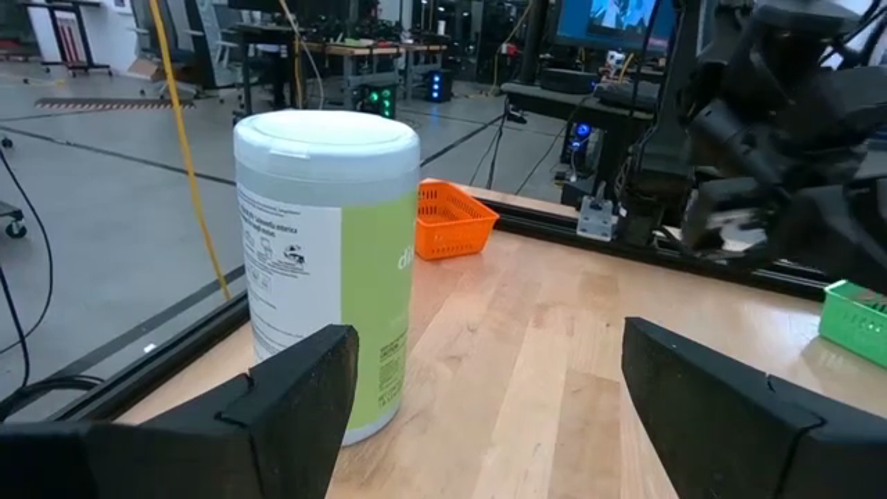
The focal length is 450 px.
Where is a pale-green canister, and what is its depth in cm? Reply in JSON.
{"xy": [329, 270], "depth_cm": 24.9}
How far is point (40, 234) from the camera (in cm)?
220.5
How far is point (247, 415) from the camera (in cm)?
6.1
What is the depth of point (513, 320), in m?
0.48
